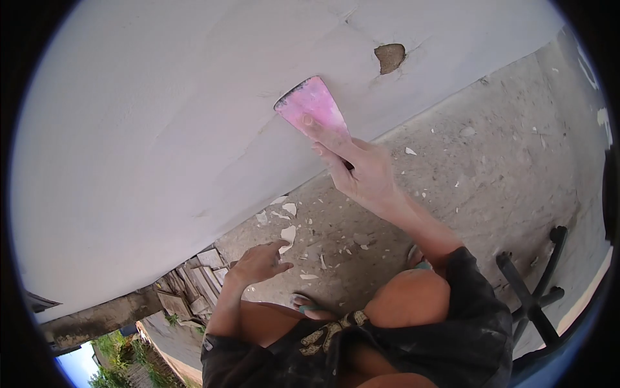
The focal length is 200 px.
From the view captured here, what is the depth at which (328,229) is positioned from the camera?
0.586m

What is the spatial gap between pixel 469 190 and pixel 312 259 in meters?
0.524

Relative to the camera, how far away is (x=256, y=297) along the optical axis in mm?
751

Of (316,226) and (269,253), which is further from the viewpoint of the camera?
(316,226)

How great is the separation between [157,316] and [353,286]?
216.8cm

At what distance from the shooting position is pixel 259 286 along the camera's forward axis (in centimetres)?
73.1

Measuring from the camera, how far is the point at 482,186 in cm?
40.6

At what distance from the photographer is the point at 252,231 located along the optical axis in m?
0.677

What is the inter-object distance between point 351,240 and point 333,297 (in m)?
0.226

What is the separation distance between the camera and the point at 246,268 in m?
0.327

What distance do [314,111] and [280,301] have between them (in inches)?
28.89

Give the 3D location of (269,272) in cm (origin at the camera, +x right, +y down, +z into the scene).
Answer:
(-9.0, 15.0, 35.8)

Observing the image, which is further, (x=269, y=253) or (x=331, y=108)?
(x=269, y=253)

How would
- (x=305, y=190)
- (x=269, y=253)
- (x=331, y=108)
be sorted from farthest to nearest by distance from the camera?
(x=305, y=190) → (x=269, y=253) → (x=331, y=108)

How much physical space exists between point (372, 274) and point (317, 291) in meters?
0.206

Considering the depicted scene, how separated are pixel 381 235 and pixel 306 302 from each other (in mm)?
360

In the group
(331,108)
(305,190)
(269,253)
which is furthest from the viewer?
(305,190)

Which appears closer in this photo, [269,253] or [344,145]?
[344,145]

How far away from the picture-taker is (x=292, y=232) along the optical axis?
62.9 centimetres

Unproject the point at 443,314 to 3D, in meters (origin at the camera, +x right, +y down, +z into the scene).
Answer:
(0.152, 0.142, 0.167)

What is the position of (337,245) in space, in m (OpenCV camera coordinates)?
(0.066, 0.150, 0.582)

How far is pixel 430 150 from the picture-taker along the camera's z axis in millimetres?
456

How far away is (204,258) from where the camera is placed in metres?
0.826
